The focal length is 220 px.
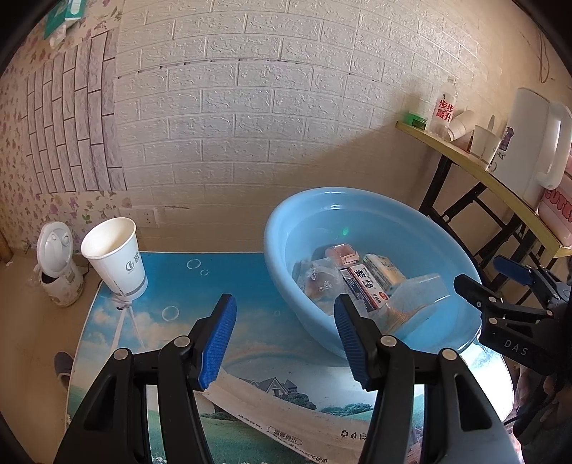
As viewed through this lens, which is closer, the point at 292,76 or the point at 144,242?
the point at 292,76

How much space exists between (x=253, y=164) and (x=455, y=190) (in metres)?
0.654

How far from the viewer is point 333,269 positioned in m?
0.263

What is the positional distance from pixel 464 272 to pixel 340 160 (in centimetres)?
52.3

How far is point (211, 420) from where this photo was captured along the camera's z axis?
136 millimetres

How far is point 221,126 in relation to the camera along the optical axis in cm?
53.4

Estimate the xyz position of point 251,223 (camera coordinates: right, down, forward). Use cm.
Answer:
(-11.7, -6.6, 75.9)

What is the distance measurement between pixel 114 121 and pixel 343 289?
0.759 m

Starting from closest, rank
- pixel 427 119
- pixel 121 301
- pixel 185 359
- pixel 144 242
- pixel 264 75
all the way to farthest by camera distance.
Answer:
pixel 185 359, pixel 121 301, pixel 264 75, pixel 427 119, pixel 144 242

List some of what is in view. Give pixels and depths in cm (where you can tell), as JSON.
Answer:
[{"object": "white flask", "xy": [57, 257]}, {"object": "light blue basin", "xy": [273, 246], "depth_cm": 18.1}, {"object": "flat printed white bag", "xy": [286, 403], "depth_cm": 14.0}, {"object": "tissue pack", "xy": [384, 269], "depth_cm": 27.0}, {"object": "white paper cup", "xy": [116, 257], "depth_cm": 17.2}]

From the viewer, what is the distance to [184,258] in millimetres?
284

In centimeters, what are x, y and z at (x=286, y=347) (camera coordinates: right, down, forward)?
(0.1, 10.7, 20.6)

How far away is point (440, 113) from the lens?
44.2 cm

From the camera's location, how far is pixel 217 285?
0.843 feet

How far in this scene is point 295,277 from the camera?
0.842ft

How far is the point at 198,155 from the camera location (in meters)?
0.580

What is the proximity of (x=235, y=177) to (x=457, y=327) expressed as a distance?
0.648 meters

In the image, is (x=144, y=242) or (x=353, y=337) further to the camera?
(x=144, y=242)
